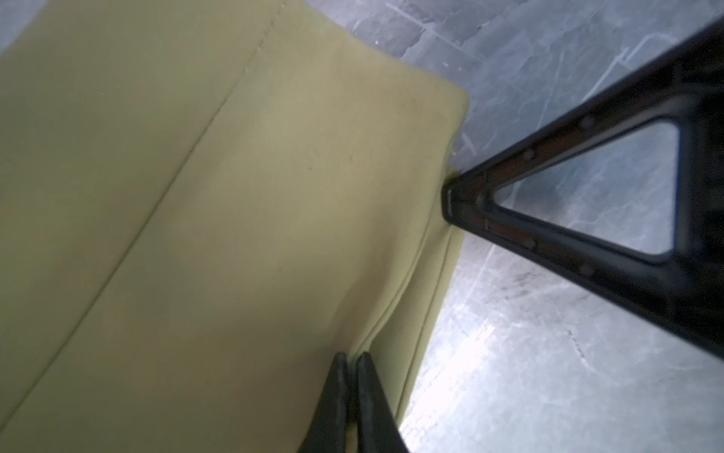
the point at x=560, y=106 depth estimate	11.9 cm
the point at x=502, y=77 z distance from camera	11.8 cm
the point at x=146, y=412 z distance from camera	9.5 cm
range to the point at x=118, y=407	9.5 cm
